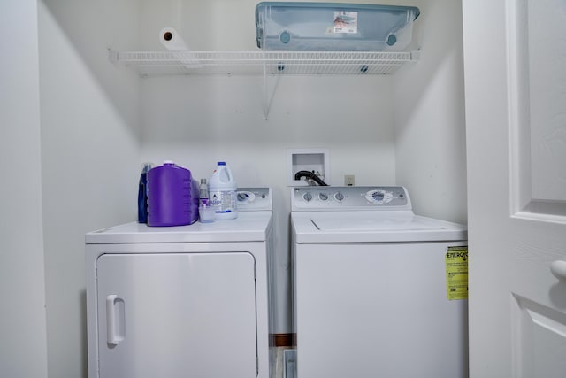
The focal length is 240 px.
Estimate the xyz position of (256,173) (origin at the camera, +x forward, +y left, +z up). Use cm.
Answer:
(188, 21, 12)

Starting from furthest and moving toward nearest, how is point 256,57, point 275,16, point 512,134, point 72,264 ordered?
1. point 256,57
2. point 275,16
3. point 72,264
4. point 512,134

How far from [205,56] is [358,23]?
1062mm

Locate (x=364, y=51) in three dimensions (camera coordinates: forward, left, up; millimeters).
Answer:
(1521, -529, 887)

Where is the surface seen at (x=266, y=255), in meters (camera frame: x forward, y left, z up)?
(0.97, 0.07, -0.27)

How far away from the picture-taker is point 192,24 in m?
1.83

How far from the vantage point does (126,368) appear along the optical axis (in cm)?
93

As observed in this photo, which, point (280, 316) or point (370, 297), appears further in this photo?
point (280, 316)

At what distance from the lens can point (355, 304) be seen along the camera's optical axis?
92 cm

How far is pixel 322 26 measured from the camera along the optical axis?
4.60ft

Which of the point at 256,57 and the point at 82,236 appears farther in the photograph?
the point at 256,57

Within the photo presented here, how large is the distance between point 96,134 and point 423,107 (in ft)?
6.43

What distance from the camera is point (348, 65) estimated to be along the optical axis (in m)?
1.71

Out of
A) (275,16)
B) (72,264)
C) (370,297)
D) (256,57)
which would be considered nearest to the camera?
(370,297)

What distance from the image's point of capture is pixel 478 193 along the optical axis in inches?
32.7

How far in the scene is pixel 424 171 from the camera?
153cm

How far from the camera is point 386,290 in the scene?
0.93m

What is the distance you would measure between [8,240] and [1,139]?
14.6 inches

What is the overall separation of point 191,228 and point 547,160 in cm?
121

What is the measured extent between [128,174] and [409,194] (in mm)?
2007

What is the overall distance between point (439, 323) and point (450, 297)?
116 mm

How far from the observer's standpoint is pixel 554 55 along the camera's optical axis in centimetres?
60
